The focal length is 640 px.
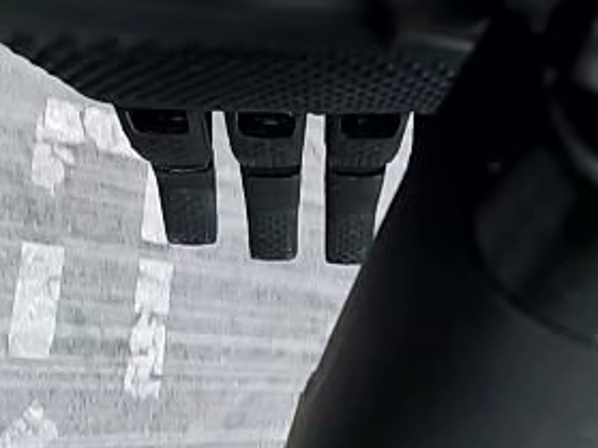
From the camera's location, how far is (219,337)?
72.9 centimetres

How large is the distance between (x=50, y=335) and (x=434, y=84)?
0.604 m

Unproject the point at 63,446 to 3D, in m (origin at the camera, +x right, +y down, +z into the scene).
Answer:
(-0.228, 0.216, 0.606)

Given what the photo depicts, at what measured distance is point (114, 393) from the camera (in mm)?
645

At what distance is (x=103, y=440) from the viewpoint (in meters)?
0.631

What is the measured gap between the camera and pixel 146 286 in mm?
682

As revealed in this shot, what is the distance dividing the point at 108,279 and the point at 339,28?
637 mm

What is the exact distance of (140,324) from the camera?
672mm

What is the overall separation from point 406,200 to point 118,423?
655 mm

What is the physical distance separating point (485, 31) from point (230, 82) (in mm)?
40

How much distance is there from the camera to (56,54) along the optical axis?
7.9 centimetres

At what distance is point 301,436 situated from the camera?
0.202ft

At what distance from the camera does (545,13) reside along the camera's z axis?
4.8 cm

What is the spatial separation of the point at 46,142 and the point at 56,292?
144 millimetres

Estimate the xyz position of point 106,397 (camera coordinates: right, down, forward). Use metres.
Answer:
(-0.195, 0.176, 0.639)

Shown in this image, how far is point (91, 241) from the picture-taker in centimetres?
65.1

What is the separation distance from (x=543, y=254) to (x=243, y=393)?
725 mm

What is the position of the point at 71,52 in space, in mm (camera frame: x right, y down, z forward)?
(-26, -20, 79)
